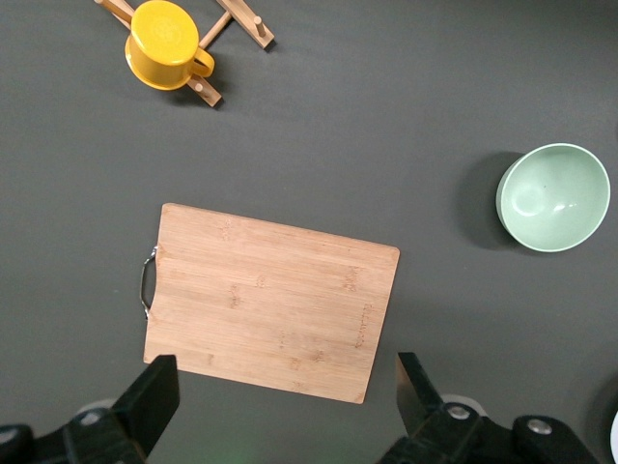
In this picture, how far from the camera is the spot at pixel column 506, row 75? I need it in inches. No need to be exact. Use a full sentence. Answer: Seen from the camera, the spot at pixel column 506, row 75 lies at a depth of 19in.
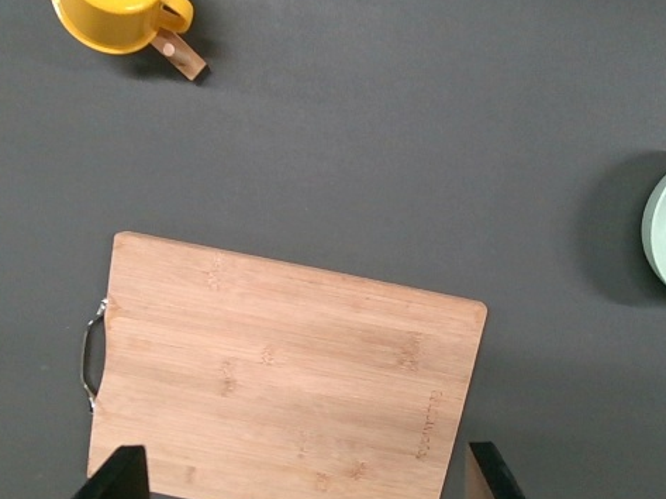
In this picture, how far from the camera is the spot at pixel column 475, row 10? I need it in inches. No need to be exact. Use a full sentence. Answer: Seen from the camera, the spot at pixel column 475, row 10 lies at a depth of 18in.
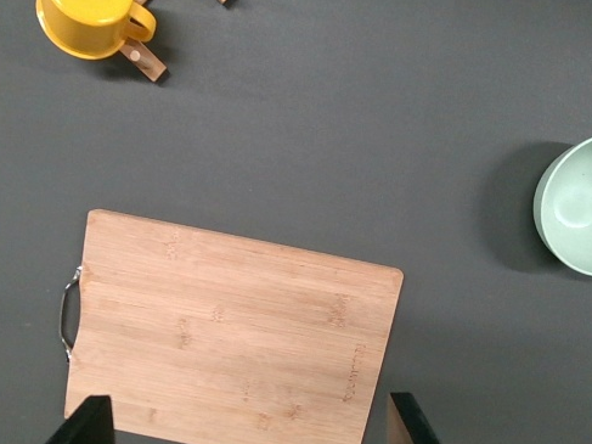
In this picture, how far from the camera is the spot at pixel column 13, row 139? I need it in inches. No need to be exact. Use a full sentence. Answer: Seen from the camera, the spot at pixel column 13, row 139 lies at a depth of 19in.
